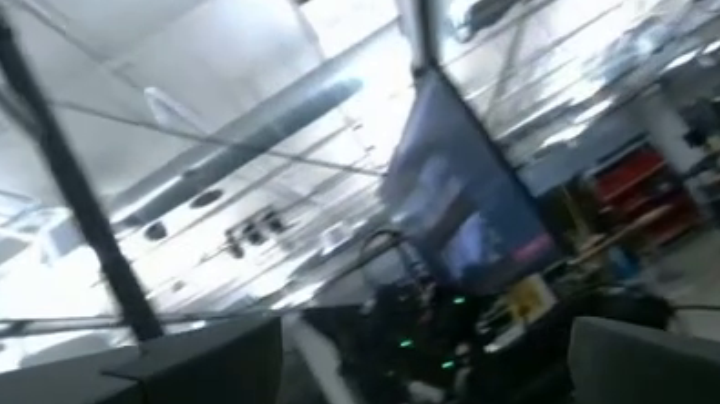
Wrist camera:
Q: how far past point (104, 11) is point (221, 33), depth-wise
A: 0.5 m
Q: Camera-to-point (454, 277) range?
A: 1.5 m
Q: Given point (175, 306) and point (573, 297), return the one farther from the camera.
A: Point (175, 306)
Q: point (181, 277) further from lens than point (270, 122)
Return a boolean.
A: True
